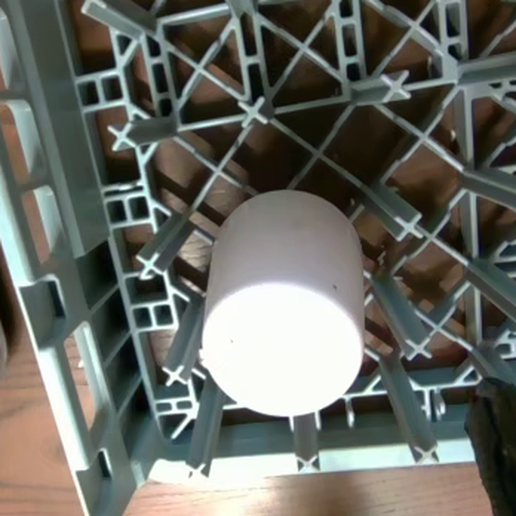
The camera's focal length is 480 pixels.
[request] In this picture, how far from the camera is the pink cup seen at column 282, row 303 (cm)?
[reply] About 16 cm.
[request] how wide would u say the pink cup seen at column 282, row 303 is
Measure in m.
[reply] About 0.06 m.
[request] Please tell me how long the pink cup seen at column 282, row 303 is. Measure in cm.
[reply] About 10 cm.
